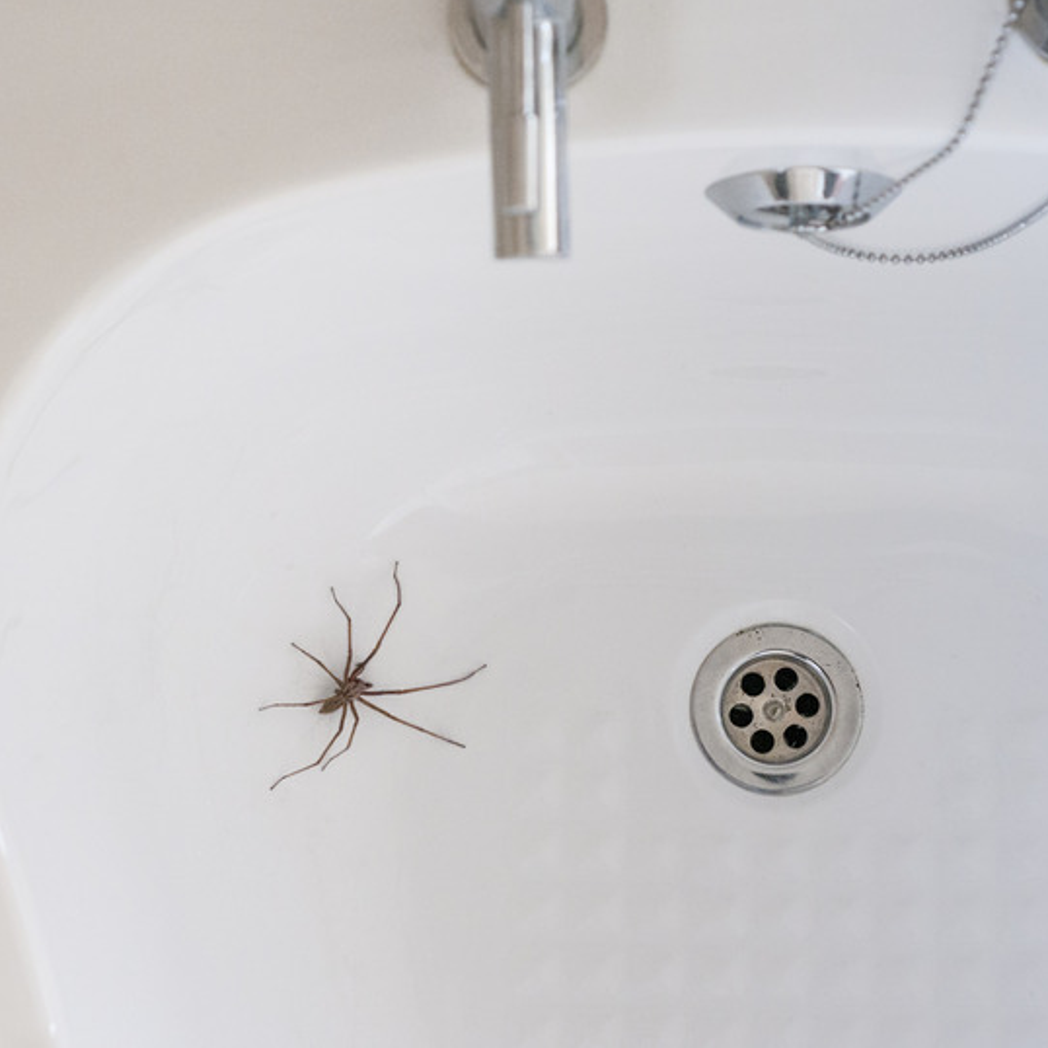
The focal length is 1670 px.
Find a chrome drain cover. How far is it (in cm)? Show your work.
Position in the image: (776, 708)
Opposite edges: (698, 669), (852, 748)
Size in the image = √((852 - 698)² + (748 - 669)²) = 173 px
Physical size ≈ 7.0 cm
Distance = focal length · physical size / size in the image = 1670 · 7.0 / 173 = 67.6 cm
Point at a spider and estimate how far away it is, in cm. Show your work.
Position in the image: (359, 692)
Opposite edges: (275, 787), (400, 579)
Size in the image = √((400 - 275)² + (787 - 579)²) = 243 px
Physical size ≈ 9.5 cm
Distance = focal length · physical size / size in the image = 1670 · 9.5 / 243 = 65.3 cm
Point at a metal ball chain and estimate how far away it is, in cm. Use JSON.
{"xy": [937, 158], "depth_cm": 53.1}
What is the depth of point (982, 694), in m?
0.665
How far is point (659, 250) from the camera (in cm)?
59.0
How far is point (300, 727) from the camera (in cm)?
64.6
